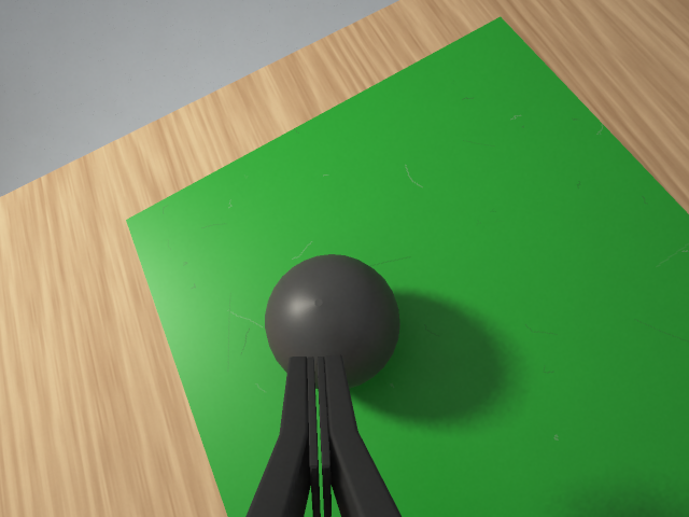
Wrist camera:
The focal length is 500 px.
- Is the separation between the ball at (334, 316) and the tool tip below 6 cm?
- yep
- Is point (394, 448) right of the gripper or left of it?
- right
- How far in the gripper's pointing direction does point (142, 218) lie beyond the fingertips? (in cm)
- ~14.8 cm
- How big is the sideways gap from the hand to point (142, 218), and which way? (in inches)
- 3.6 in to the left
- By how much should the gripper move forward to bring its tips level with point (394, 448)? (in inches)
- ~1.2 in
